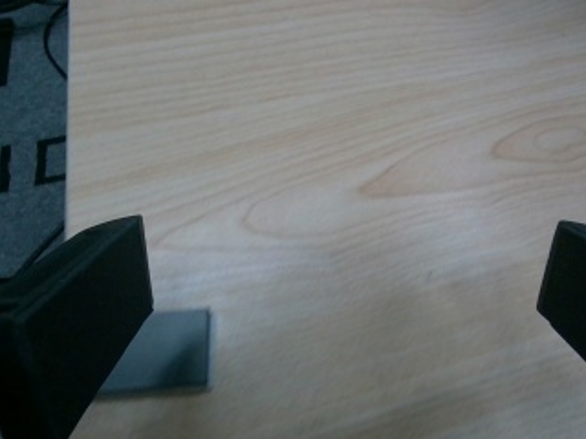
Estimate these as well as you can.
lens-to-spot at pixel 341,357 distance:
11 cm
the spot at pixel 319,375 to the spot at pixel 293,246 dist:
4 cm
the spot at pixel 52,211 camera distance:
85 cm
